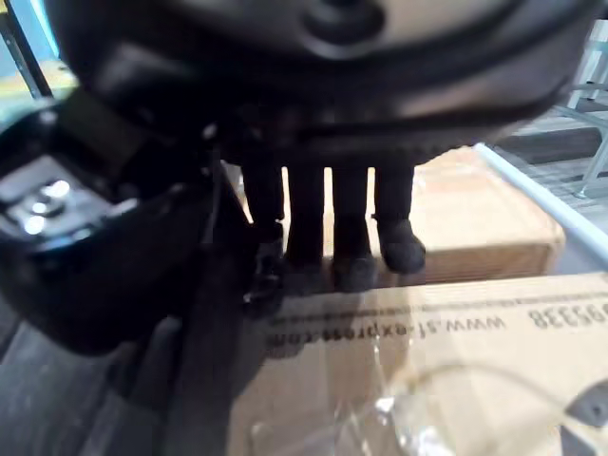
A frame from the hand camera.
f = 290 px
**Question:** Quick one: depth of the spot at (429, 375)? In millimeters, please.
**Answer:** Approximately 107 millimeters.

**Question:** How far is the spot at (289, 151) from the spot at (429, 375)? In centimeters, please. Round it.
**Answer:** They're about 10 centimeters apart.

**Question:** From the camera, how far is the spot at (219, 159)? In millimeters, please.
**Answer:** That's 64 millimeters.

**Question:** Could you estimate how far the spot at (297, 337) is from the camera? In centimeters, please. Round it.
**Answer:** 10 centimeters from the camera.

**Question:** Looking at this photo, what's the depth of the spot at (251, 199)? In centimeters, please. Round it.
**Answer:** Somewhere near 10 centimeters.

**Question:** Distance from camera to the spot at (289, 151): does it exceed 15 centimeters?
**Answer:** no

